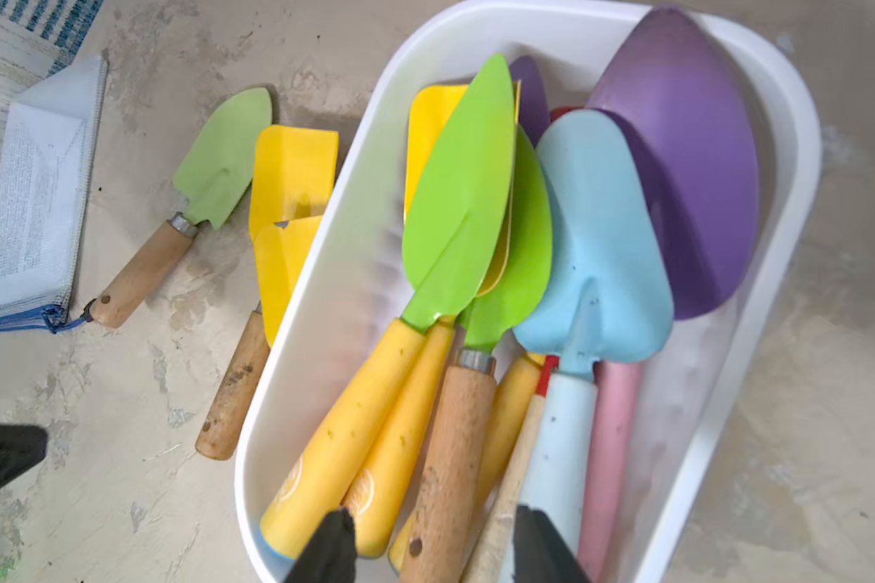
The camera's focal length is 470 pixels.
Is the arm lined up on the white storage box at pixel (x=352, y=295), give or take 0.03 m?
nope
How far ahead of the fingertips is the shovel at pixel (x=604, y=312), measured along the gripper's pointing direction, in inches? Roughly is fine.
4
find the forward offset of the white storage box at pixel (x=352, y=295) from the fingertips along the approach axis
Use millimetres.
137
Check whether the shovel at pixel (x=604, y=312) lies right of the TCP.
yep
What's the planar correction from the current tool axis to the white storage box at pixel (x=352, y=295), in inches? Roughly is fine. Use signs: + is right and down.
[-2, 1]
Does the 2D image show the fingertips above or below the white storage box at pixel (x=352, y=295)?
below
